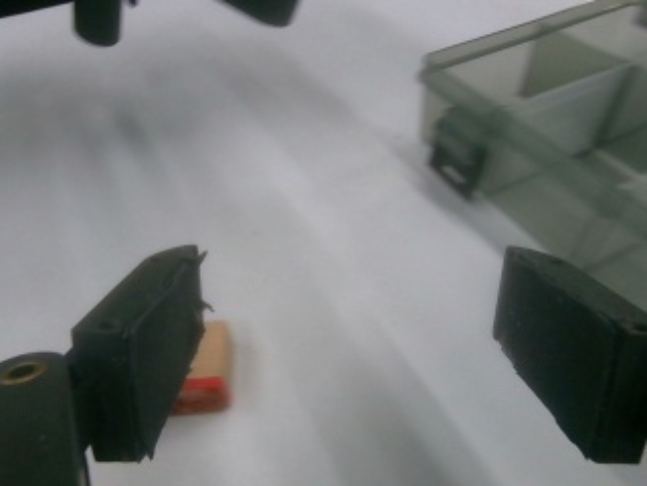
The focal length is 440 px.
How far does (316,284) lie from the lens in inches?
6.59

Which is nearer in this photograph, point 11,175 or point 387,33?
point 11,175

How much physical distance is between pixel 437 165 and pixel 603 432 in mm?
135

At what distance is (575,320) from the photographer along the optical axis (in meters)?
0.07

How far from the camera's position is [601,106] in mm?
181

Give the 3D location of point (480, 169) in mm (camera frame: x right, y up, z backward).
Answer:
(60, 28, -170)

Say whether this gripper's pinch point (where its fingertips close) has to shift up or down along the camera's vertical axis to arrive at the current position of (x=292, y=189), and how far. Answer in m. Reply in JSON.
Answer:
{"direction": "up", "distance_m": 0.031}

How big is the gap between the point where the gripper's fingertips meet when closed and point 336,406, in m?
0.05

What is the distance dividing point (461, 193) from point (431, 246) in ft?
0.09

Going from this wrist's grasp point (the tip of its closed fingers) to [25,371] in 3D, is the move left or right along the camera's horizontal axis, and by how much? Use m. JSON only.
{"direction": "left", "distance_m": 0.049}

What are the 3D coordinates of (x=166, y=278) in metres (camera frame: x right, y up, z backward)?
(-0.028, -0.006, -0.078)

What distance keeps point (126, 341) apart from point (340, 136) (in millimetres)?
183

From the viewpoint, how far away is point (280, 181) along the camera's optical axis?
0.21 meters

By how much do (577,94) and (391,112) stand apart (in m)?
0.09

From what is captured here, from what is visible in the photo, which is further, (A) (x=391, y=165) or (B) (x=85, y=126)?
(B) (x=85, y=126)

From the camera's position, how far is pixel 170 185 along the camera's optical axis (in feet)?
0.69

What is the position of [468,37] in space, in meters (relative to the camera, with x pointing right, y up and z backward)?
(0.093, 0.133, -0.286)

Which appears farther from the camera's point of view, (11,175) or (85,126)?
(85,126)

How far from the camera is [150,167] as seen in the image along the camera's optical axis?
0.729 ft

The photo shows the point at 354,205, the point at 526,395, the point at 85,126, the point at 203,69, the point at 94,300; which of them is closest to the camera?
the point at 526,395

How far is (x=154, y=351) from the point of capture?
0.229 ft

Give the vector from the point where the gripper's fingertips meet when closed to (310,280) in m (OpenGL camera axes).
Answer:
(-0.011, -0.008, -0.056)

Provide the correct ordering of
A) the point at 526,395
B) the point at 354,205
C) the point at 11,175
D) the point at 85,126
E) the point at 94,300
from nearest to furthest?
the point at 526,395
the point at 94,300
the point at 354,205
the point at 11,175
the point at 85,126

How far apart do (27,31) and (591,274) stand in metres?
0.42

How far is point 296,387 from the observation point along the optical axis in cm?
14.1

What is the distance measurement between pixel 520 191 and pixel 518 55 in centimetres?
8.6

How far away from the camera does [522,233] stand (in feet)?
0.57
